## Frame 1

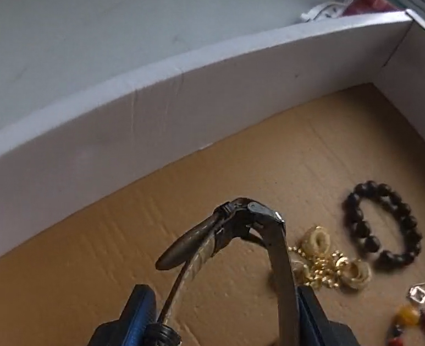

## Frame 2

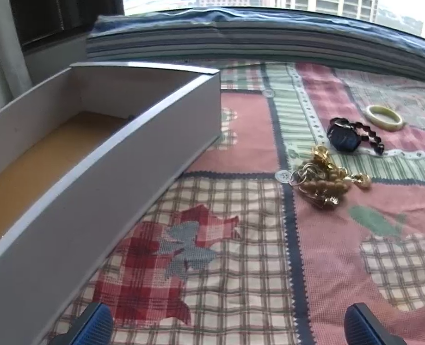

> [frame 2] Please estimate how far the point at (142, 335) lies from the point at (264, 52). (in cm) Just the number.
66
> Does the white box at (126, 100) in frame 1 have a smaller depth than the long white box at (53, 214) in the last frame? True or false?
True.
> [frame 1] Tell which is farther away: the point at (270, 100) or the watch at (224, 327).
point at (270, 100)
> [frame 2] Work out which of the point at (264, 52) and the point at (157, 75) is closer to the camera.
point at (157, 75)
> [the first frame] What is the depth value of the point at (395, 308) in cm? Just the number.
22
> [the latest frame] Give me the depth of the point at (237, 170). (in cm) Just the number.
36
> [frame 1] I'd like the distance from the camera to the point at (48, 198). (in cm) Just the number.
19
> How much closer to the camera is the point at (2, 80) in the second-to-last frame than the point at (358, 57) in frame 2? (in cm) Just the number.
34
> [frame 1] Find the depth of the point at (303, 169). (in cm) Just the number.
27
